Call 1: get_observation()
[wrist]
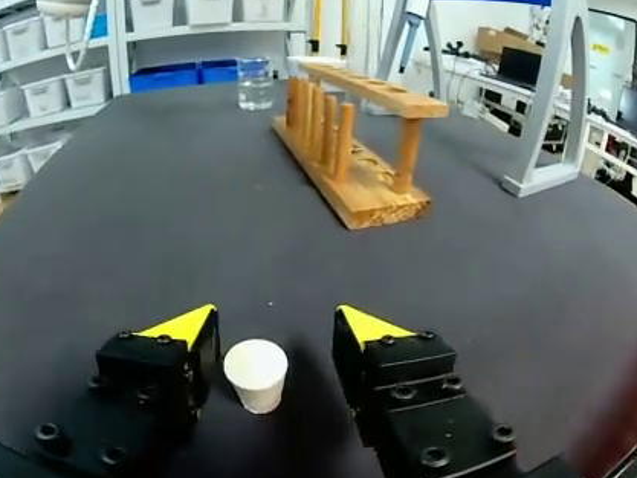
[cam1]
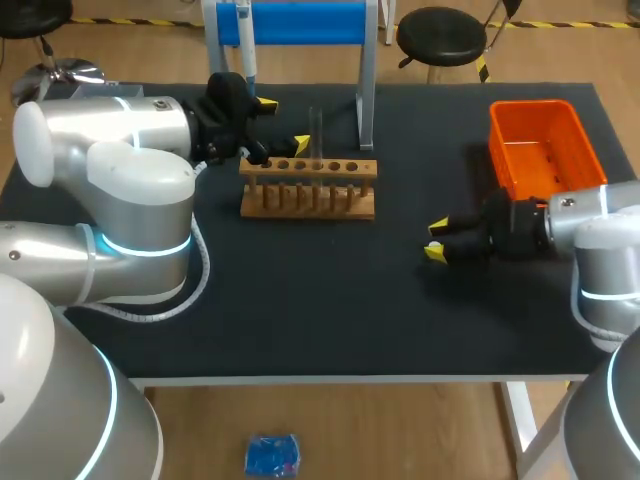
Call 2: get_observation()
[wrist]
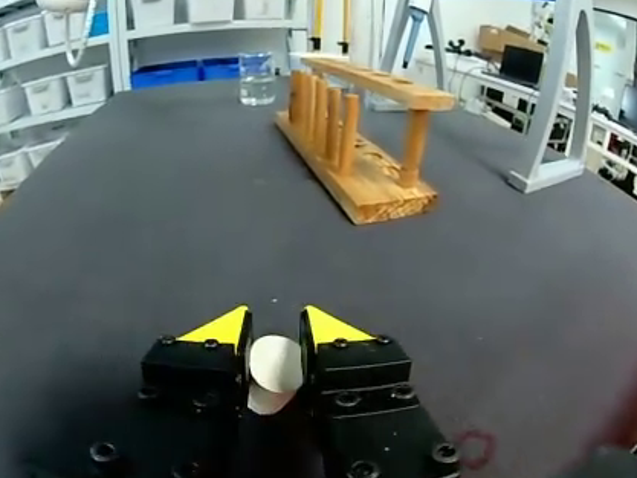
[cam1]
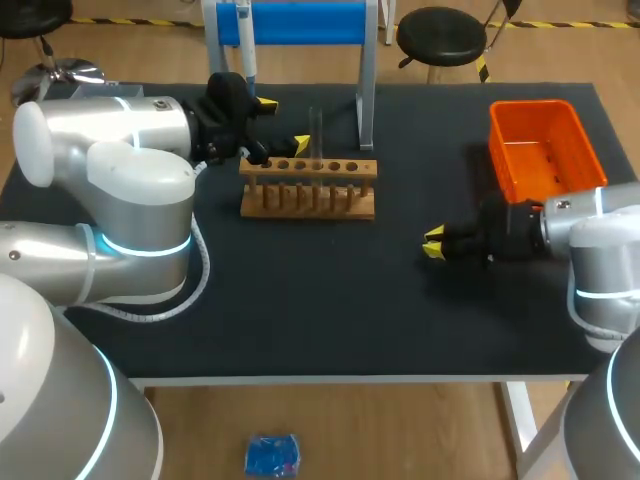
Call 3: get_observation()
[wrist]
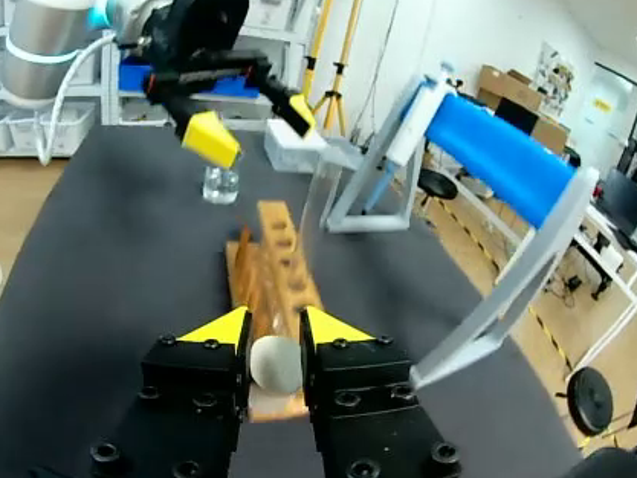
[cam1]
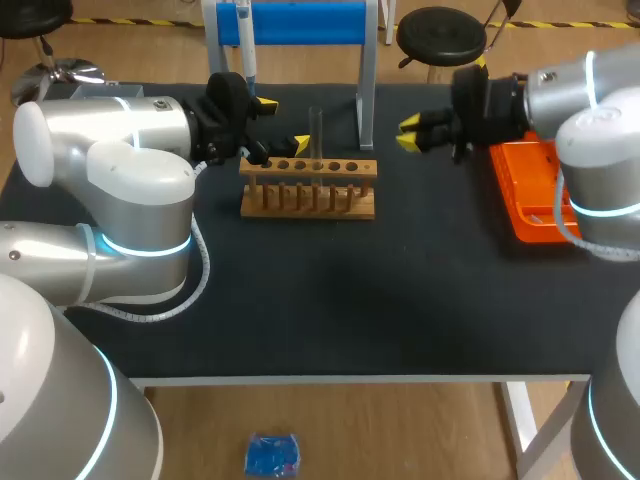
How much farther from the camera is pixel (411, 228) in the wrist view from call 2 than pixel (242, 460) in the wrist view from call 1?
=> 11.6 cm
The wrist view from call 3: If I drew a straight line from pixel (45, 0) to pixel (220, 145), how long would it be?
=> approximately 25.4 cm
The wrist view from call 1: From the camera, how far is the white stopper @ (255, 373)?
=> approximately 10.0 cm
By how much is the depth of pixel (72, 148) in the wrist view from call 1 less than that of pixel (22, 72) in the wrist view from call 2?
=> 101.9 cm
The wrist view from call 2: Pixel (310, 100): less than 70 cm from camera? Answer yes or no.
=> yes
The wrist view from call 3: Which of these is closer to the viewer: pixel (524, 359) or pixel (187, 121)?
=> pixel (187, 121)
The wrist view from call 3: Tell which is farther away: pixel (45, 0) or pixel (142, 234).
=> pixel (142, 234)
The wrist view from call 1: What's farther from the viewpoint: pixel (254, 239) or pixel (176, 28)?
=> pixel (176, 28)
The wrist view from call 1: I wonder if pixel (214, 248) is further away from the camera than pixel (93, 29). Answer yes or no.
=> no
